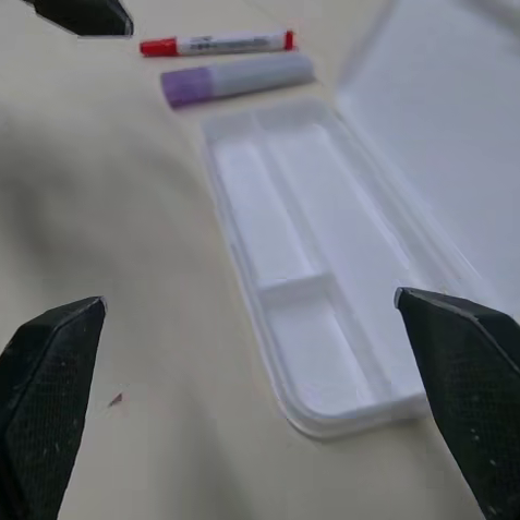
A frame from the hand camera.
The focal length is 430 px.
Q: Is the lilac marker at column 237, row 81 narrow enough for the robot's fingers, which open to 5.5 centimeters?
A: yes
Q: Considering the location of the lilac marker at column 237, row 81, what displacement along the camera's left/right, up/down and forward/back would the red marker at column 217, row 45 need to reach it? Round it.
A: 1 centimeter right, 5 centimeters down, 5 centimeters back
